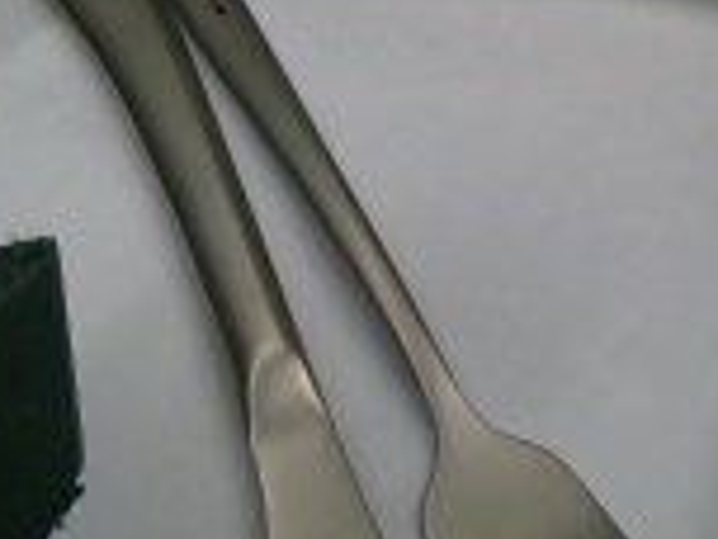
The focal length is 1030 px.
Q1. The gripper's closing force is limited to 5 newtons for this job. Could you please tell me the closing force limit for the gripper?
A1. 5 newtons

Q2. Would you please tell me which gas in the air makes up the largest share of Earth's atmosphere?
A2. Nitrogen

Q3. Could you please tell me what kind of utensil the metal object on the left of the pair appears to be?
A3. A table knife

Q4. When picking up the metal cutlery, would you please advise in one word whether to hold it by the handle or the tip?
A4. Handle

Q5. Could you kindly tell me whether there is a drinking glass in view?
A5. No

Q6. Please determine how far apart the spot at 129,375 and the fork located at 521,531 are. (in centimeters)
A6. 5.9 centimetres.

